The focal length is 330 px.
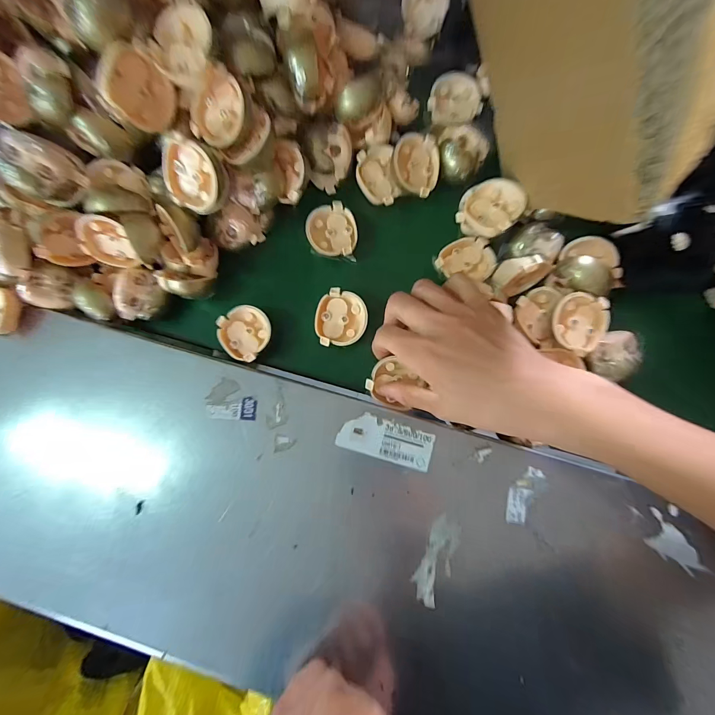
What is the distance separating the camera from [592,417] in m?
0.204

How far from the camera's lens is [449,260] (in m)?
0.311

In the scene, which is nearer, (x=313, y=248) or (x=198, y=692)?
(x=313, y=248)

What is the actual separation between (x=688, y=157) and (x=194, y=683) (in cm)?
59.3

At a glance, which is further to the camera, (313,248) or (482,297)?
(313,248)

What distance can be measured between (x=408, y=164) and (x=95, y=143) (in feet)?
0.855

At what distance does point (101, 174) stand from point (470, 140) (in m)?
0.331

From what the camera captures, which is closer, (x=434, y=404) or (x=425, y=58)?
(x=434, y=404)

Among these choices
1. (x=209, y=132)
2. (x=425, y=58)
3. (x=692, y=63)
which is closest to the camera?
(x=692, y=63)

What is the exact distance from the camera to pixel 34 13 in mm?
235

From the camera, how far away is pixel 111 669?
55.0cm

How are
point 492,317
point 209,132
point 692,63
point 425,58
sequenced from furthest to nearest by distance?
point 425,58, point 209,132, point 492,317, point 692,63

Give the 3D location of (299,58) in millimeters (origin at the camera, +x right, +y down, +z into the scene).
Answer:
(-45, -231, 256)

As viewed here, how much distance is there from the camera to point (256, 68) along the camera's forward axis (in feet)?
0.852

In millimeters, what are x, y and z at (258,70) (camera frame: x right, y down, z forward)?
(-78, -225, 261)

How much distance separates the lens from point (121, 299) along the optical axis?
0.970 ft

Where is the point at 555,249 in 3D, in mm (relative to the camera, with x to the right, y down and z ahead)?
(181, -99, 303)

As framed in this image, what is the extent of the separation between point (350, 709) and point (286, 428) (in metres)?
0.185

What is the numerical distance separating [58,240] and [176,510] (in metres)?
0.409

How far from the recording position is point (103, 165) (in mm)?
288

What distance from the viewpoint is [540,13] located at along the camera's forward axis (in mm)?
234

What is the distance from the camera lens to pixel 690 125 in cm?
12.4

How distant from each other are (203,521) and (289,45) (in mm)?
606
